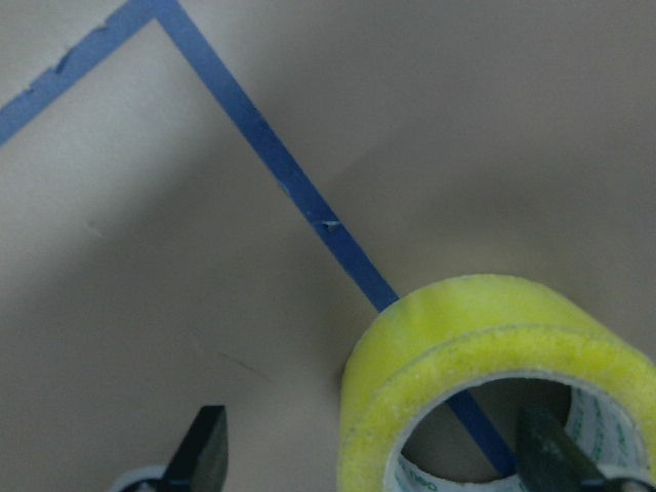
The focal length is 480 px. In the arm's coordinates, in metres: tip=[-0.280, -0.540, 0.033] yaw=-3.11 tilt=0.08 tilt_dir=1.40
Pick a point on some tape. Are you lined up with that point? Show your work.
Tape: at (465, 332)
Spot straight below the gripper: (367, 418)
Gap right in the image: about 0.030 m
Gap up in the image: about 0.033 m
Image right, in the arm's axes = (cos(yaw), sin(yaw)) = (cos(-3.11), sin(-3.11)) = (-1.000, -0.032)
Image up, in the arm's axes = (-sin(yaw), cos(yaw)) = (0.032, -1.000)
Move = gap right * image right + gap up * image up = 0.030 * (-1.000, -0.032) + 0.033 * (0.032, -1.000) = (-0.029, -0.034) m
New position = tip + move = (-0.280, -0.540) + (-0.029, -0.034) = (-0.309, -0.574) m
Distance to move = sqrt((-0.029)^2 + (-0.034)^2) = 0.045 m
Lined up (within 0.02 m)? 0.045 >= 0.02, so no
